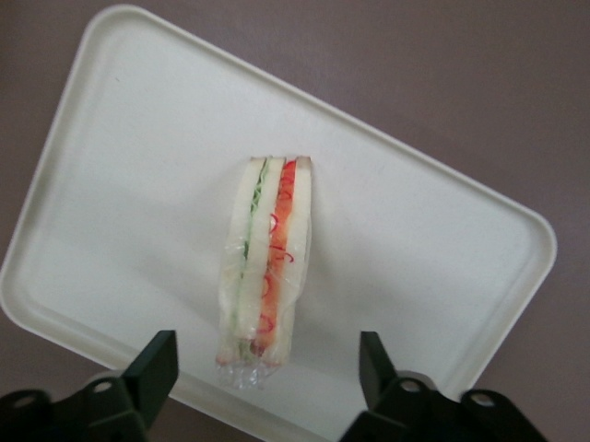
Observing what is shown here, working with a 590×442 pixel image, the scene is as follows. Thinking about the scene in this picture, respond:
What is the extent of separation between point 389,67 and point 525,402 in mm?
291

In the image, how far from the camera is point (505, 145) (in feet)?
0.860

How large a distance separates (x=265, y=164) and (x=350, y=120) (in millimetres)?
70

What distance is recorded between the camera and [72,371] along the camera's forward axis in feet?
1.007

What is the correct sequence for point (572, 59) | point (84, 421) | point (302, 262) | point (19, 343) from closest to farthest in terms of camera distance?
point (84, 421) < point (302, 262) < point (572, 59) < point (19, 343)

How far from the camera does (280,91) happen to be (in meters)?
0.261

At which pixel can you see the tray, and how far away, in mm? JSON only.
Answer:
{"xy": [415, 257], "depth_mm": 278}

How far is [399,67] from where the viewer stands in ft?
0.841

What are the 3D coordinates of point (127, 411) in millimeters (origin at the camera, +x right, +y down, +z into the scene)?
(-44, 48, 91)

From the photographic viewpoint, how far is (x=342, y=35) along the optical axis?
0.254 meters

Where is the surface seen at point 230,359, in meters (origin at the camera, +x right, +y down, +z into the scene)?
(-0.036, 0.071, 0.189)

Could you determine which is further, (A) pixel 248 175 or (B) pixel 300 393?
(B) pixel 300 393

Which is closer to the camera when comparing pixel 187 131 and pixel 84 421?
pixel 84 421

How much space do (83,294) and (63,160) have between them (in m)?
0.109

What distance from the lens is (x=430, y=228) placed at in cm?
27.4

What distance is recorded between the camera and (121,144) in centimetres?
27.2

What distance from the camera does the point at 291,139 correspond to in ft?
0.876

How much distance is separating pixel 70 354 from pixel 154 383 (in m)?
0.233
